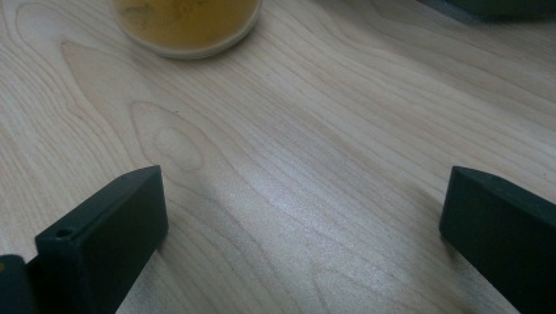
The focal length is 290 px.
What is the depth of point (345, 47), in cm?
12.1
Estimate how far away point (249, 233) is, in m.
0.086
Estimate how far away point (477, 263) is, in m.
0.067
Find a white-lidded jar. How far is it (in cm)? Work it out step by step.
Pixel: (184, 29)
Edges: (122, 29), (249, 29)
Apparent size = 249 - 122 = 127 px
Physical size: about 4.8 cm
Distance from the camera = focal length * physical size / apparent size = 290 * 4.8 / 127 = 11.0 cm
